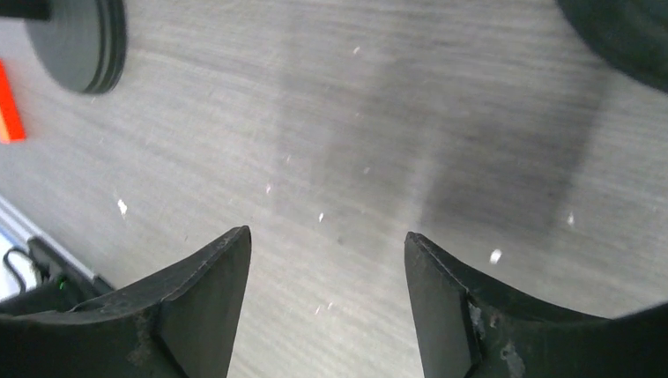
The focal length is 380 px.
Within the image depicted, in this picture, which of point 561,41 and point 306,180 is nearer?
point 561,41

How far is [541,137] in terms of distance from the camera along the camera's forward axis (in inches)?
4.82

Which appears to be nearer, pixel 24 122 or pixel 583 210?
pixel 583 210

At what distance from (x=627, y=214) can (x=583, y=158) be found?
21 millimetres

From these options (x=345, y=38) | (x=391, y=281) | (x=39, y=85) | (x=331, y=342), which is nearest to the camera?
(x=345, y=38)

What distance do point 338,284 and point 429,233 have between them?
5.9 centimetres

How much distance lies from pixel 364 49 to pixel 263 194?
93 mm

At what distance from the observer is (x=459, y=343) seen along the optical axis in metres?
0.084

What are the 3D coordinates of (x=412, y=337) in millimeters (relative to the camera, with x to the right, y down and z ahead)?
(36, 68, 173)

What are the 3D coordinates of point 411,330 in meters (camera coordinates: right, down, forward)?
(0.035, 0.065, 0.173)

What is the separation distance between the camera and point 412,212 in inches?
6.14

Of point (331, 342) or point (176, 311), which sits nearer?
point (176, 311)

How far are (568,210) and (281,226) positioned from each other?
131 mm

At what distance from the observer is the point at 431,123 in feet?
0.465

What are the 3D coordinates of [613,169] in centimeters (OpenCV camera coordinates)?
(8.4, -0.6, 11.4)

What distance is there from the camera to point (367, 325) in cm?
18.7

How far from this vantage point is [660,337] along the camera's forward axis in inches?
1.47

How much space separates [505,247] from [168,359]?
0.115 meters

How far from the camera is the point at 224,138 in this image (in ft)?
0.683

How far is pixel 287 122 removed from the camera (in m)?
0.180

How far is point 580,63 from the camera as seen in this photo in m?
0.112

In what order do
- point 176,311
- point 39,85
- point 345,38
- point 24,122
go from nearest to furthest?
point 176,311 < point 345,38 < point 39,85 < point 24,122

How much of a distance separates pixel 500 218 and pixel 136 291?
0.385 ft
